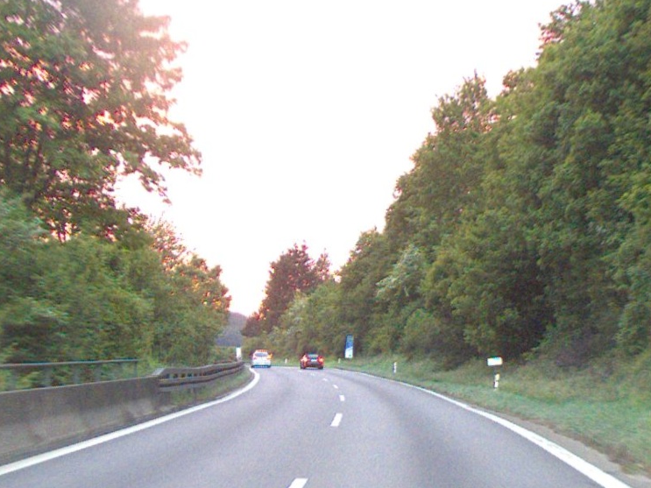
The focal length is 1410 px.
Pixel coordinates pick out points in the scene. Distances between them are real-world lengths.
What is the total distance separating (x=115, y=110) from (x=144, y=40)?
5680 mm

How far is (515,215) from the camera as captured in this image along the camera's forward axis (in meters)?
67.3

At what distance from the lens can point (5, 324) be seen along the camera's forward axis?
36934 millimetres

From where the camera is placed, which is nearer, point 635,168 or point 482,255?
point 635,168

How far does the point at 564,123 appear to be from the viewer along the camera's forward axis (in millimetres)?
57357

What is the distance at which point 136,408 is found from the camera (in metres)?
29.9

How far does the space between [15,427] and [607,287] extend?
35.6m

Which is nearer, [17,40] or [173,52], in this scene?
[17,40]

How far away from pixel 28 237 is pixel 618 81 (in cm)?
2860

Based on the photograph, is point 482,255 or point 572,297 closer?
point 572,297

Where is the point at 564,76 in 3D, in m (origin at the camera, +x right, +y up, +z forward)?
(9.47, 6.33, 56.03)

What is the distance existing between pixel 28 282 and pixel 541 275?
113 ft

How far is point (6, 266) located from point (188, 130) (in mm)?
9346

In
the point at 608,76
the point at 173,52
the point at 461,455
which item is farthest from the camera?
the point at 608,76

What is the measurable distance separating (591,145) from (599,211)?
2583 mm

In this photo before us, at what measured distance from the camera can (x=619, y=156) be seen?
176ft

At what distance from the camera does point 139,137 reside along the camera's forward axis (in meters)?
44.1

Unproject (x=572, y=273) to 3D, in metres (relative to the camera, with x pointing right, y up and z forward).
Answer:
(10.48, -1.18, 59.56)

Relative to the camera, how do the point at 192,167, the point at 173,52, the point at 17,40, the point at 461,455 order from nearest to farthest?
1. the point at 461,455
2. the point at 17,40
3. the point at 192,167
4. the point at 173,52

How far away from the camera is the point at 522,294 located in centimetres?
7045

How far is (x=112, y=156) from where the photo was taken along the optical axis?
1854 inches

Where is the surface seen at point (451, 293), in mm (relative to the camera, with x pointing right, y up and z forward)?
(6277, -2368, 70367)

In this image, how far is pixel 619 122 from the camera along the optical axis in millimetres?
51845
